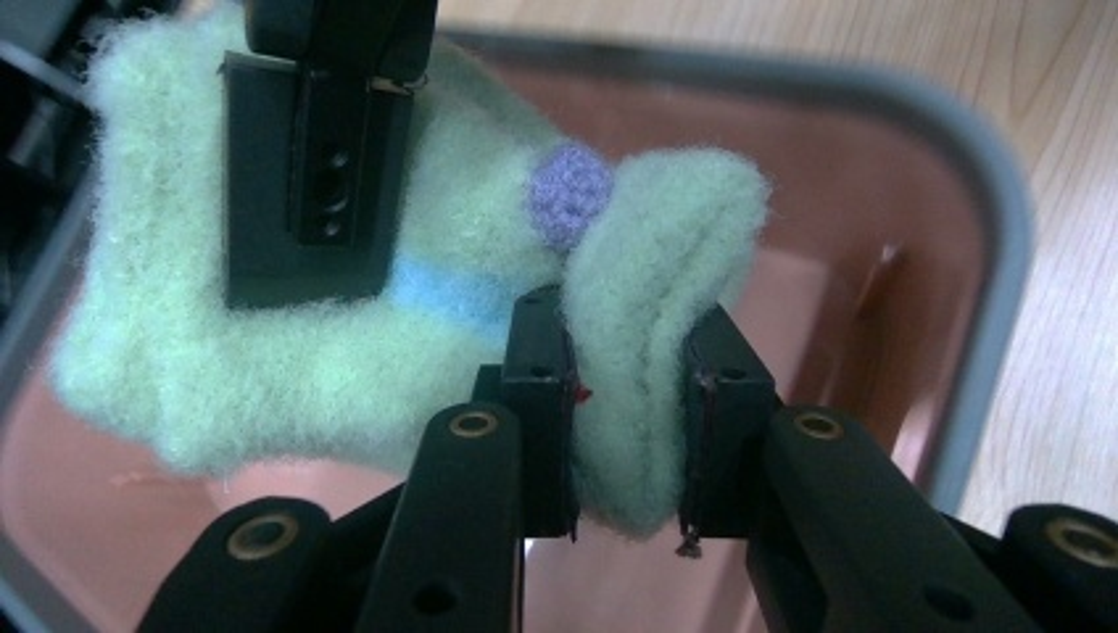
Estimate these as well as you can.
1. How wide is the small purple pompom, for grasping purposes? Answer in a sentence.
In reality, the small purple pompom is 1.6 centimeters wide.
